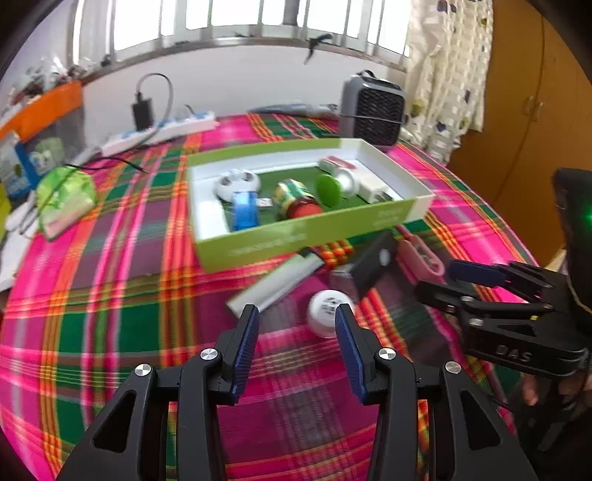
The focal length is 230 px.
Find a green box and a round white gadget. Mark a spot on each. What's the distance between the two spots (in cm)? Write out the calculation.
Green box: pixel (222, 249), depth: about 14.8 cm
Round white gadget: pixel (323, 304), depth: about 13.4 cm
Offset across the image: about 7.4 cm
Depth offset = 14.8 - 13.4 = 1.4 cm
Straight-line distance = sqrt(offset across the image^2 + depth offset^2) = sqrt(7.4^2 + 1.4^2) = 7.5 cm
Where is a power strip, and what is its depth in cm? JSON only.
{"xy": [204, 121], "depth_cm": 36.6}
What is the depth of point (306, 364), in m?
0.125
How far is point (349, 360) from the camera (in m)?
0.087
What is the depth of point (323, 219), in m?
0.166
